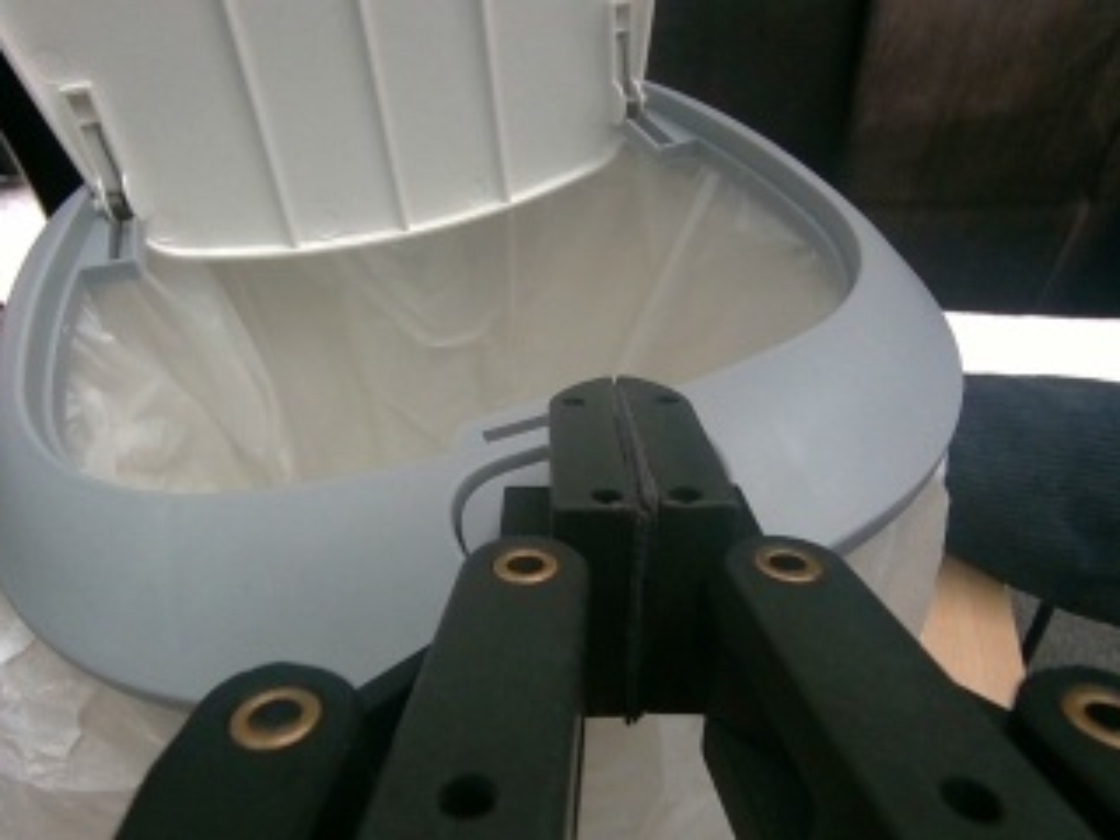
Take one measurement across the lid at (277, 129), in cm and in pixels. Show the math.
Actual span: about 15.0 cm
Endpoints: (54, 129), (614, 129)
Span in the image = 614 - 54 = 560 px
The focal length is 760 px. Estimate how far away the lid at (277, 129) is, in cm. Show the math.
Depth = focal length * actual span / span in the image = 760 * 15.0 / 560 = 20.4 cm
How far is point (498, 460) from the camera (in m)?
0.11
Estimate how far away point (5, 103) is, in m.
1.15
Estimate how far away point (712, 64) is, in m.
1.08
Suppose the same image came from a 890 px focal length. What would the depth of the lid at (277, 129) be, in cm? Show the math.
Depth = focal length * actual span / span in the image = 890 * 15.0 / 560 = 23.8 cm
